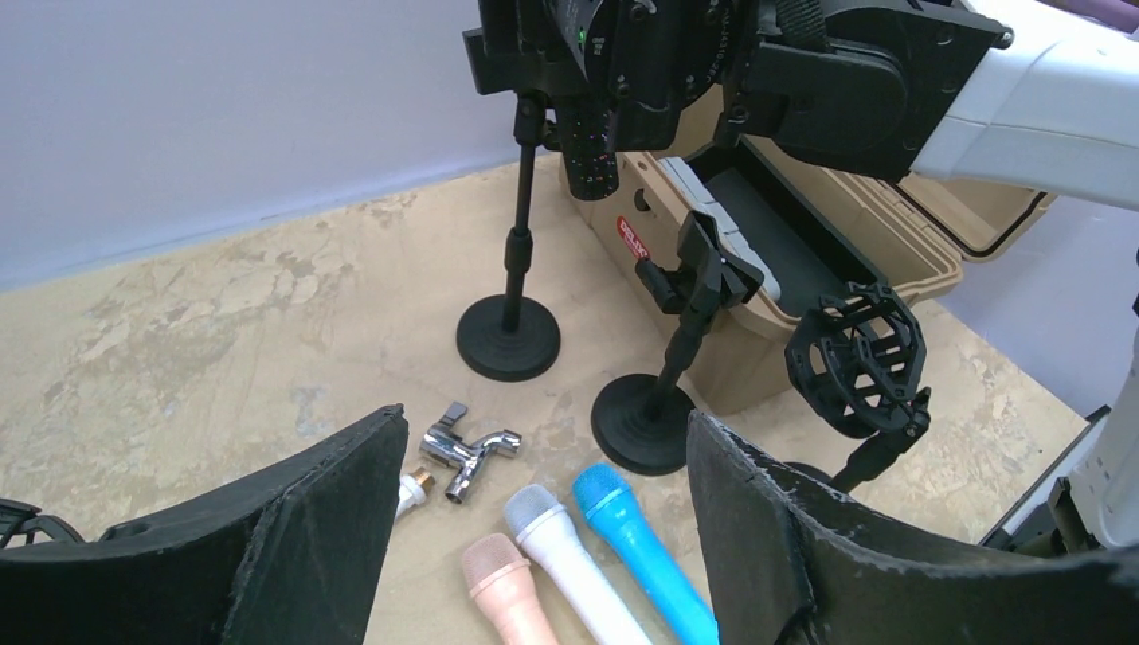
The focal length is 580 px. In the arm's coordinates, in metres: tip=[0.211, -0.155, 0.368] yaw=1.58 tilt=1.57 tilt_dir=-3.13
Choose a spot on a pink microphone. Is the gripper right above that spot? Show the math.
Pink microphone: at (496, 567)
Where the gripper would land: below the picture
Offset right in the picture ≈ -0.009 m
Offset up in the picture ≈ 0.070 m
Picture right, in the arm's axes = (cos(yaw), sin(yaw)) = (cos(1.58), sin(1.58)) = (-0.009, 1.000)
Picture up, in the arm's axes = (-sin(yaw), cos(yaw)) = (-1.000, -0.009)
Move = offset right · picture right + offset up · picture up = -0.009 · (-0.009, 1.000) + 0.070 · (-1.000, -0.009) = (-0.070, -0.010) m
Goal = tip + move = (0.211, -0.155) + (-0.070, -0.010) = (0.141, -0.165) m
Distance to move = √((-0.070)² + (-0.010)²) = 0.071 m
Lined up (within 0.02 m)? 0.071 ≥ 0.02, so no
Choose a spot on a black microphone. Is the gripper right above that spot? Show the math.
Black microphone: at (583, 114)
Where the gripper would land: below the picture
Offset right in the picture ≈ 0.010 m
Offset up in the picture ≈ 0.155 m
Picture right, in the arm's axes = (cos(yaw), sin(yaw)) = (cos(1.58), sin(1.58)) = (-0.009, 1.000)
Picture up, in the arm's axes = (-sin(yaw), cos(yaw)) = (-1.000, -0.009)
Move = offset right · picture right + offset up · picture up = 0.010 · (-0.009, 1.000) + 0.155 · (-1.000, -0.009) = (-0.155, 0.009) m
Goal = tip + move = (0.211, -0.155) + (-0.155, 0.009) = (0.056, -0.146) m
Distance to move = √((-0.155)² + 0.009²) = 0.155 m
Lined up (within 0.02 m)? 0.155 ≥ 0.02, so no
